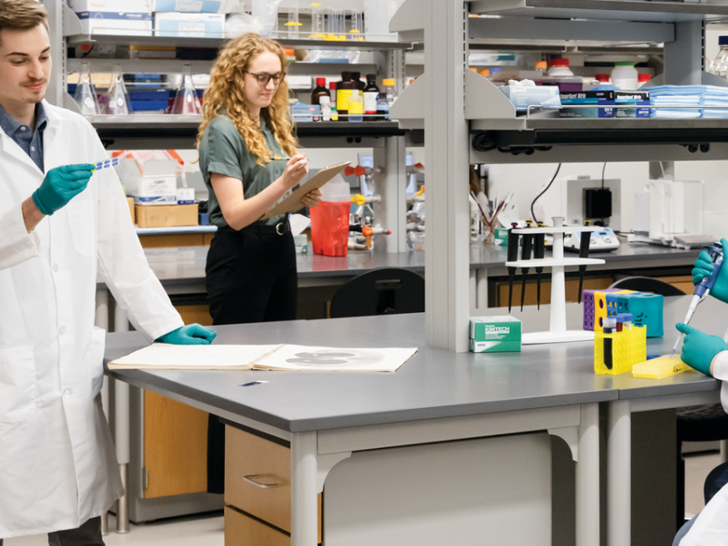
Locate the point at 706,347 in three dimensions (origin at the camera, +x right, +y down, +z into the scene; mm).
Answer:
(646, 141, 2669)

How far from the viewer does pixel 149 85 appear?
5725 mm

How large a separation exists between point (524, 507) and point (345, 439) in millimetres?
427

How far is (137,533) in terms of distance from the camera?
4.77 metres

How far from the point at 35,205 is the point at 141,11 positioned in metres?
2.83

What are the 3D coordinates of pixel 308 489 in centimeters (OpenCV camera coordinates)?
(-9, 36, 240)

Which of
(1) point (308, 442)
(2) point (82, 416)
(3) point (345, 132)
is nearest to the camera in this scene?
(1) point (308, 442)

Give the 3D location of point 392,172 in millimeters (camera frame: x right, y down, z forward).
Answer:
(120, -421, 6041)

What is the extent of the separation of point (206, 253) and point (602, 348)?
9.52ft

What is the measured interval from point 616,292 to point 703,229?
387 cm

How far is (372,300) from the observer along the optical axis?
4.73m

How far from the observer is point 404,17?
317cm

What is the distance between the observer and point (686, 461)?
5314mm

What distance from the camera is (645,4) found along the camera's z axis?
320 cm

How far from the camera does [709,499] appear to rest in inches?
110

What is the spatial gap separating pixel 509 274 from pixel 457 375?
2.57 metres

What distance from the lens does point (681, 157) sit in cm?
336

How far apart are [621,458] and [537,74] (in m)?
1.48

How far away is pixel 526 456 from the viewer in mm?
2649

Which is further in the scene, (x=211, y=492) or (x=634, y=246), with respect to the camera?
(x=634, y=246)

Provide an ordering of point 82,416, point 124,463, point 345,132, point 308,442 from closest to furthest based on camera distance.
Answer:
point 308,442 < point 82,416 < point 124,463 < point 345,132

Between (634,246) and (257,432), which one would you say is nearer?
(257,432)

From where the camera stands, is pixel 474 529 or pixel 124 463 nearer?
pixel 474 529
